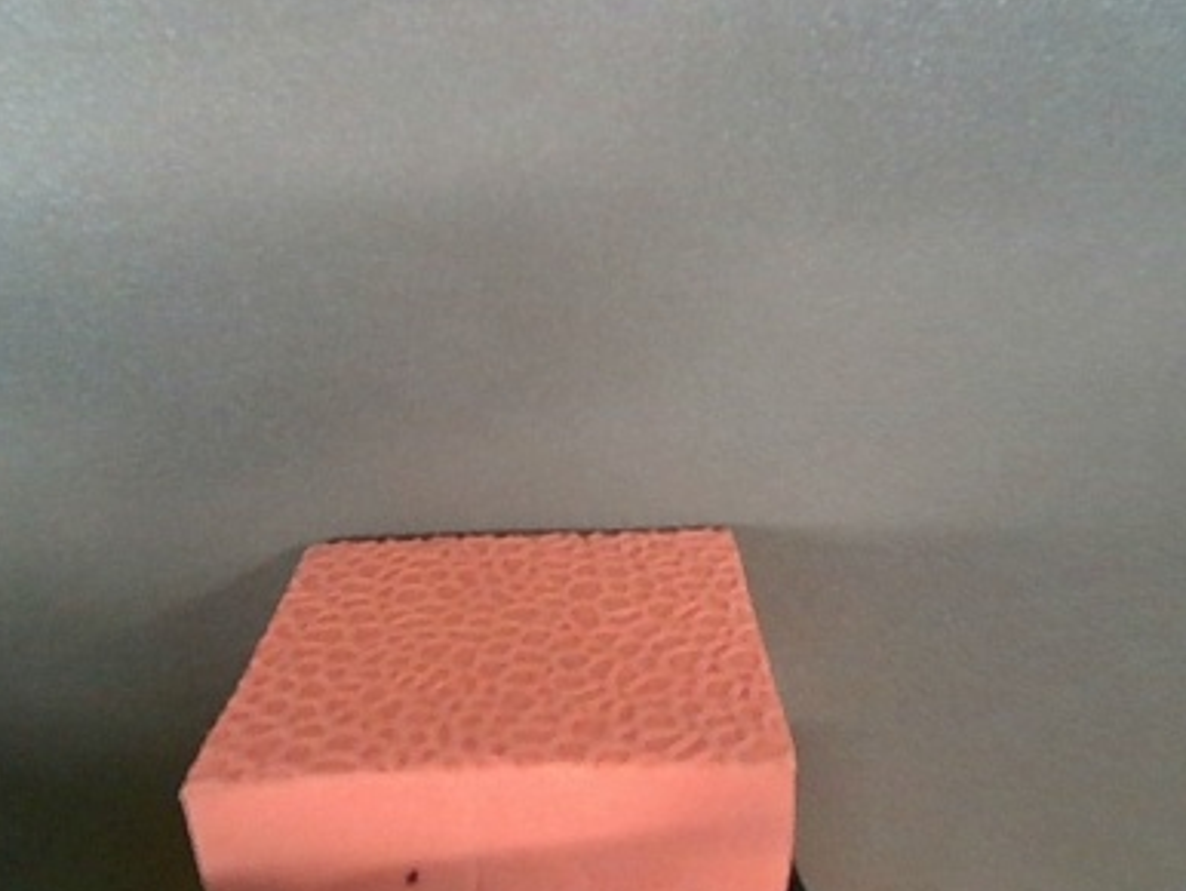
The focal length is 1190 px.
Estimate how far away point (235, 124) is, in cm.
15.4
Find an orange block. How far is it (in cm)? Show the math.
Location: (493, 785)
Edges: (195, 843), (791, 843)
Apparent size = 791 - 195 = 596 px
Actual size ≈ 5.8 cm
Distance from the camera = focal length · actual size / apparent size = 1190 · 5.8 / 596 = 11.6 cm
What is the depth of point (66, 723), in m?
0.177
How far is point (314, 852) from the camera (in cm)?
11.6
